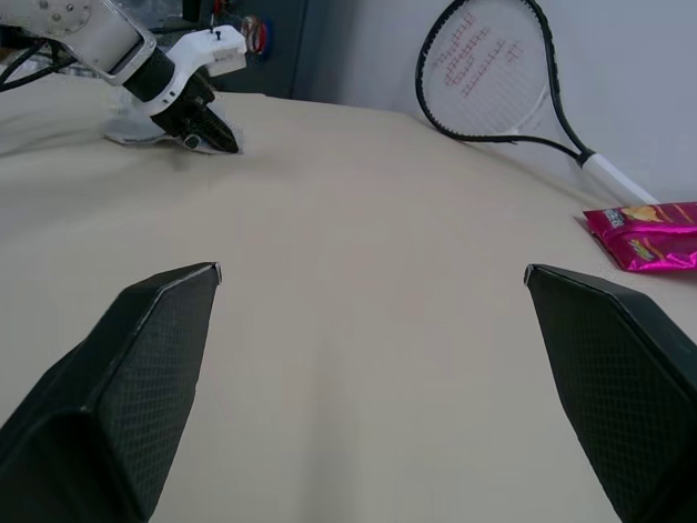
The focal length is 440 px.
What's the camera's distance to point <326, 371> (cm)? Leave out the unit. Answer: 22.1
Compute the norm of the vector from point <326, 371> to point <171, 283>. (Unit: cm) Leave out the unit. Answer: 15.3
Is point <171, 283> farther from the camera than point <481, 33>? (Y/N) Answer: N.
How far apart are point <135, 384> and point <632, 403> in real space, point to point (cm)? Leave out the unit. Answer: 7.4
